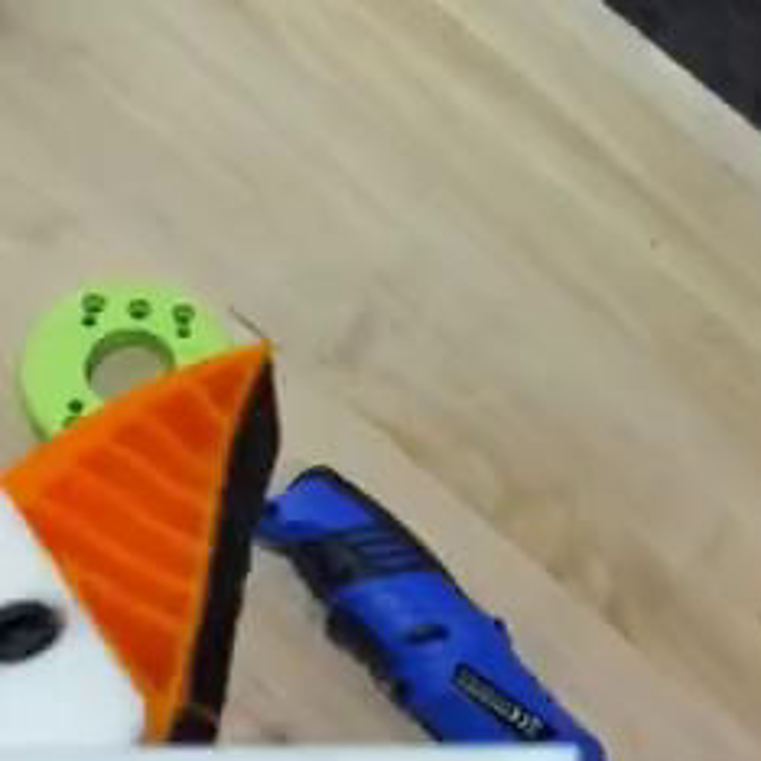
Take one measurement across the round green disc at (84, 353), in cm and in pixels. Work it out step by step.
True size ≈ 8.1 cm
Edges: (20, 386), (192, 300)
Size in pixels = √((192 - 20)² + (386 - 300)²) = 192 px
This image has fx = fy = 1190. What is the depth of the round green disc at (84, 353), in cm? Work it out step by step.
Distance = focal length × true size / size in pixels = 1190 × 8.1 / 192 = 50.2 cm
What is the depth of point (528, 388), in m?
0.609
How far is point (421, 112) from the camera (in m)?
0.661
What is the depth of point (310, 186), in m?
0.617
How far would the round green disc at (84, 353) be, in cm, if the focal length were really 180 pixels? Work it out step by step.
Distance = focal length × true size / size in pixels = 180 × 8.1 / 192 = 7.6 cm
